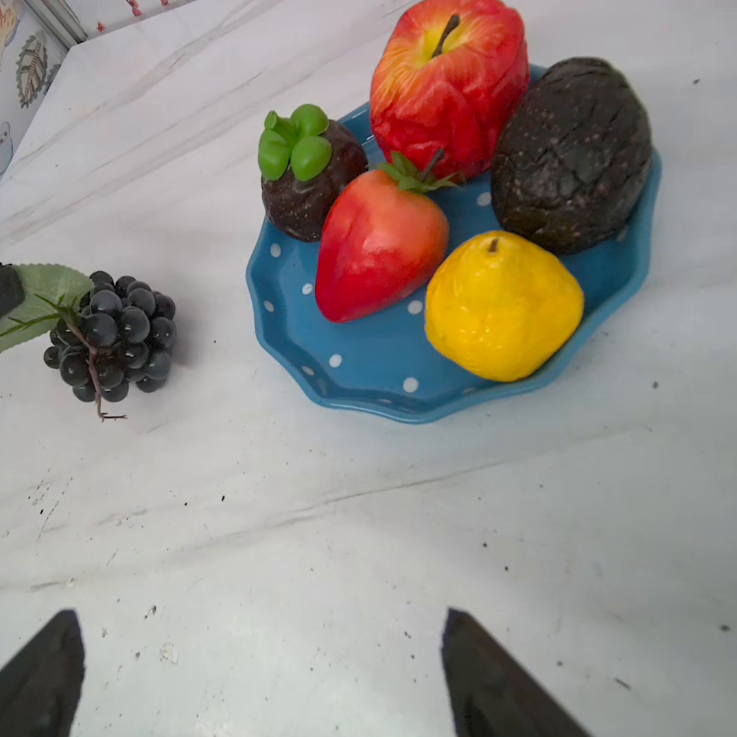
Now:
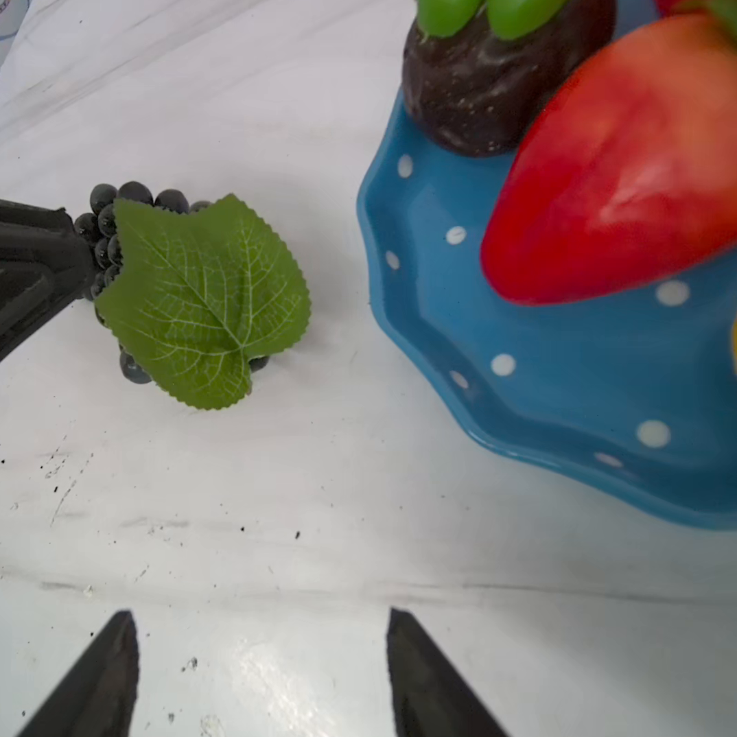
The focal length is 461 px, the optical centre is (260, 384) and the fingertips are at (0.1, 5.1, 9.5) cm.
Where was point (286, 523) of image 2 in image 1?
[215, 492]
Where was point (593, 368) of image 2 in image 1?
[381, 354]
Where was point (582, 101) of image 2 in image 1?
[339, 210]
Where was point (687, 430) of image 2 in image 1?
[426, 379]
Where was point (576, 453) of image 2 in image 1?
[369, 400]
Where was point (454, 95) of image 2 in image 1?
[286, 209]
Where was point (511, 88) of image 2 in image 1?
[313, 204]
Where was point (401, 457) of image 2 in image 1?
[285, 431]
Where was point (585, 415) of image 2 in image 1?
[377, 381]
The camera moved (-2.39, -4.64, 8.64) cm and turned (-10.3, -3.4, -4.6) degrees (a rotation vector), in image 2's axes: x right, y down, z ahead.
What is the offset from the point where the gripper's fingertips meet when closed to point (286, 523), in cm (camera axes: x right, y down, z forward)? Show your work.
Match in image 1: (215, 492)
Lens distortion: small
Without the rotation = (215, 492) rotated by (10.3, 3.4, 4.6) degrees = (238, 404)
Parallax in y = 404 - 523 = -119 px
Pixels from centre = 404 - 384 = 20 px
Depth = (focal length * move down - pixels from centre * move ahead) / parallax = (461 * (-4.64) - 20 * 8.64) / (-119) = (-2139.04 - 172.8) / (-119) = -2311.84 / (-119) = 19.4 cm
Right of the camera: about 1.1 cm
Down from the camera: about 5.5 cm
Offset = (right, down, depth) - fingertips = (1.1, 5.5, 19.4) - (0.1, 5.1, 9.5) = (1.0, 0.4, 9.9) cm
Between the fingers? no
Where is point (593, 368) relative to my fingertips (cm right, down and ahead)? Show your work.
Match in image 1: (381, 354)
Lens distortion: small
Without the rotation = (381, 354) rotated by (10.3, 3.4, 4.6) degrees = (420, 279)
Parallax in x = 420 - 593 = -173 px
Pixels from centre = 420 - 260 = 160 px
Depth = (focal length * move right - pixels from centre * move ahead) / parallax = (461 * (-2.39) - 160 * 8.64) / (-173) = (-1101.79 - 1382.4) / (-173) = -2484.19 / (-173) = 14.4 cm
Right of the camera = (x - centre x) * depth / focal length = (593 - 260) * 14.4 / 461 = 10.4 cm
Down from the camera = (y - centre y) * depth / focal length = (368 - 384) * 14.4 / 461 = -0.5 cm
Offset = (right, down, depth) - fingertips = (10.4, -0.5, 14.4) - (0.1, 5.1, 9.5) = (10.3, -5.6, 4.9) cm
Between the fingers? no
